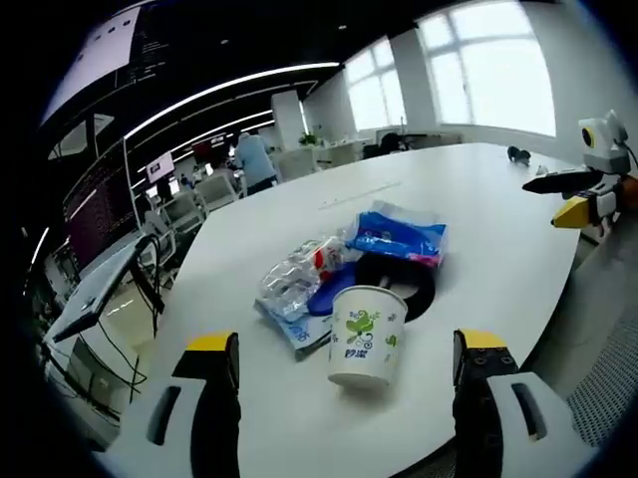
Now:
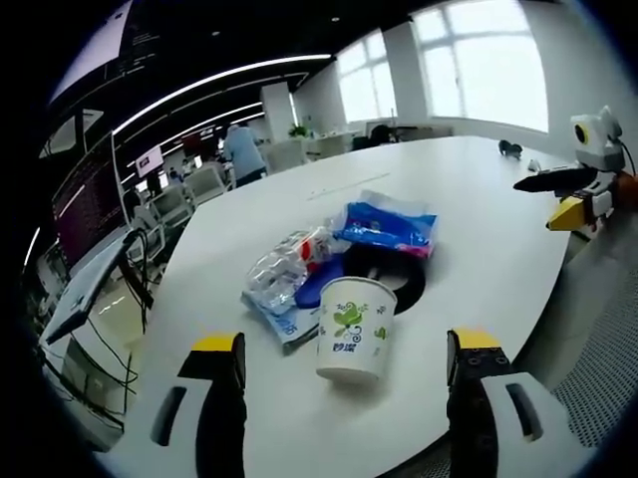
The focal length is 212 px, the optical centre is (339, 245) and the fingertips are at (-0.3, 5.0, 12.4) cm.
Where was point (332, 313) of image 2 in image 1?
[344, 320]
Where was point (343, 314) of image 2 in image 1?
[355, 321]
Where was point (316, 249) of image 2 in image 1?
[328, 258]
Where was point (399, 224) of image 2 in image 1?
[409, 234]
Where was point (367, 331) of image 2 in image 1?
[378, 338]
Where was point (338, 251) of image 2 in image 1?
[350, 260]
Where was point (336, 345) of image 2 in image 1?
[348, 351]
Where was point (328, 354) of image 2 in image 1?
[340, 360]
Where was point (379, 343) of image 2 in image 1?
[389, 349]
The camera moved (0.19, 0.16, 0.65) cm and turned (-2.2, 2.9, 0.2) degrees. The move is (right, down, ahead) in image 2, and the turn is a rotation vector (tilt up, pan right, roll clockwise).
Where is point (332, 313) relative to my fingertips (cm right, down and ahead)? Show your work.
In image 1: (344, 320)
Lens distortion: small
Without the rotation = (344, 320) rotated by (2.2, -2.9, -0.2) degrees = (334, 311)
Shift in x = 334 - 332 = 2 px, too small to triangulate
Depth by eye ≈ 16.8 cm
Right of the camera ≈ -0.6 cm
Down from the camera ≈ 5.6 cm
From the fingertips = (right, down, depth) - fingertips = (-0.6, 5.6, 16.8) - (-0.3, 5.0, 12.4) = (-0.3, 0.6, 4.4) cm
Is that point where the fingertips would close? no
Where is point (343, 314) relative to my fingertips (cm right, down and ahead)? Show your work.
In image 1: (355, 321)
Lens distortion: small
Without the rotation = (355, 321) rotated by (2.2, -2.9, -0.2) degrees = (344, 312)
Shift in y = 312 - 314 = -2 px, too small to triangulate
Depth by eye ≈ 16.3 cm
Right of the camera ≈ 0.3 cm
Down from the camera ≈ 5.5 cm
From the fingertips = (right, down, depth) - fingertips = (0.3, 5.5, 16.3) - (-0.3, 5.0, 12.4) = (0.6, 0.5, 3.9) cm
Is that point where the fingertips would close? no
